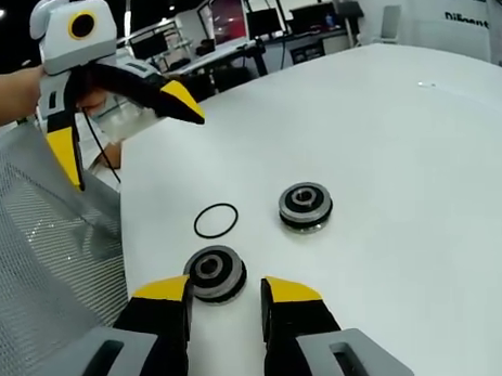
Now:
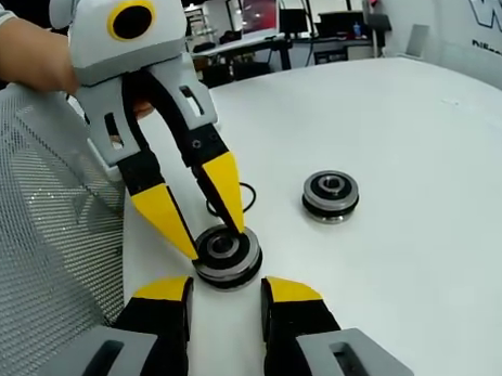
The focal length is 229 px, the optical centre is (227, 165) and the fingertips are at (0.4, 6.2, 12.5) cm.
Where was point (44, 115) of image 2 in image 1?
[36, 158]
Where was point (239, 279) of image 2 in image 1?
[228, 294]
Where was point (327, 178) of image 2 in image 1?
[300, 191]
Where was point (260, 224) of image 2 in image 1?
[242, 241]
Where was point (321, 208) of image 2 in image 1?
[297, 221]
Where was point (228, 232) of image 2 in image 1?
[213, 254]
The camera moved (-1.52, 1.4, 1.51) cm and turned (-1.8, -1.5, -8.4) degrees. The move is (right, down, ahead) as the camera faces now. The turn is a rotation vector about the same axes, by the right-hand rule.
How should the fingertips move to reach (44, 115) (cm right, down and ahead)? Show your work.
In image 1: (36, 158)
Lens distortion: too large to triangulate
Estimated depth ~ 20.5 cm
Right of the camera ~ -21.7 cm
Down from the camera ~ -6.0 cm
Offset = (right, down, depth) - fingertips = (-21.7, -6.0, 20.5) - (0.4, 6.2, 12.5) = (-22.1, -12.2, 8.0) cm
Would the fingertips close on that exact spot? no
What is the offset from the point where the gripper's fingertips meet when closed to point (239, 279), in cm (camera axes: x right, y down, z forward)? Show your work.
In image 1: (228, 294)
Lens distortion: too large to triangulate
Estimated depth ~ 11.6 cm
Right of the camera ~ 0.7 cm
Down from the camera ~ 6.4 cm
Offset = (right, down, depth) - fingertips = (0.7, 6.4, 11.6) - (0.4, 6.2, 12.5) = (0.3, 0.2, -0.9) cm
Would the fingertips close on that exact spot? yes
